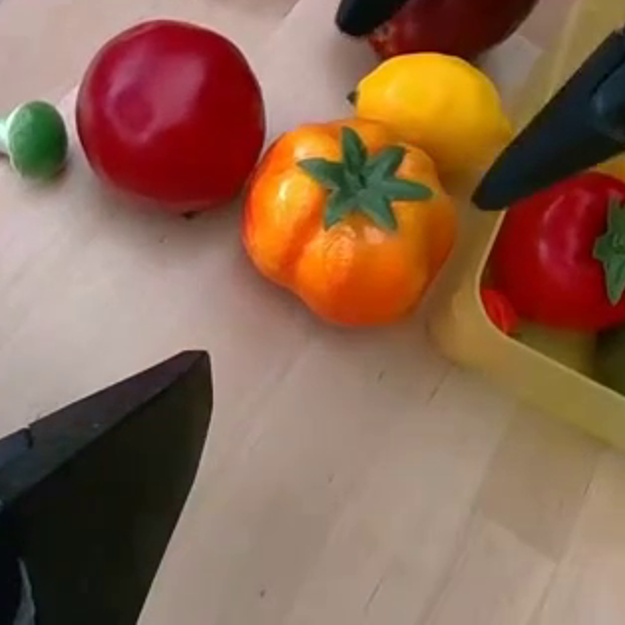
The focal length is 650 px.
Measured across, the red ball-shaped fruit comes to 6.6 centimetres.
By my estimate, the orange tomato is 22.3 centimetres from the camera.
The Euclidean distance from the red ball-shaped fruit at pixel (170,114) to the orange tomato at pixel (349,225) measures 7.3 centimetres.
